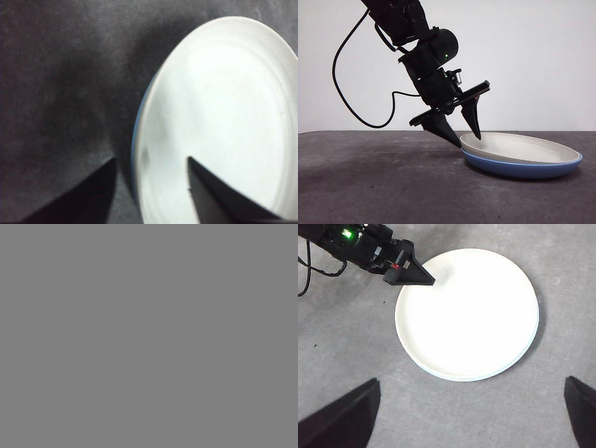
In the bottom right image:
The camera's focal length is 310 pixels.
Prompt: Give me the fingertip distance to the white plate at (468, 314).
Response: 13.4 inches.

